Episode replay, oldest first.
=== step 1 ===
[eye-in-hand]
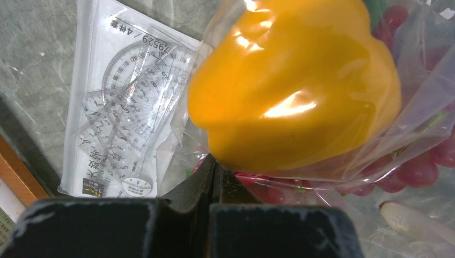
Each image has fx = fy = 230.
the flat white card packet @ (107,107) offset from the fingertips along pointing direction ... 4 centimeters.
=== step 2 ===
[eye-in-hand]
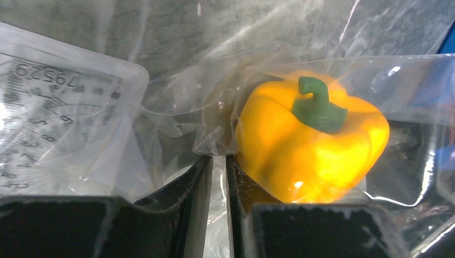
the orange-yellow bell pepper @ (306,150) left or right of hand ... Right.
